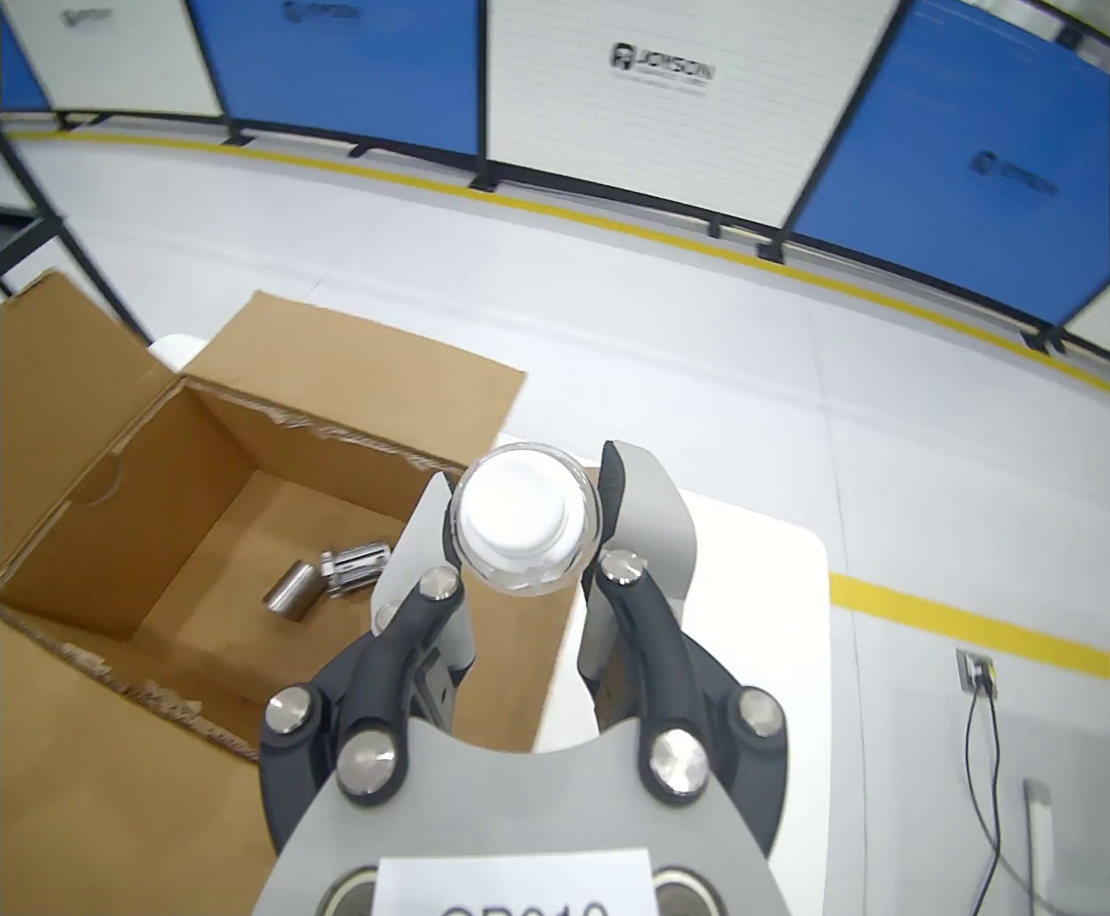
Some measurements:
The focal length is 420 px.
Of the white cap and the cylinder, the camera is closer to the white cap.
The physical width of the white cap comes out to 3.1 centimeters.
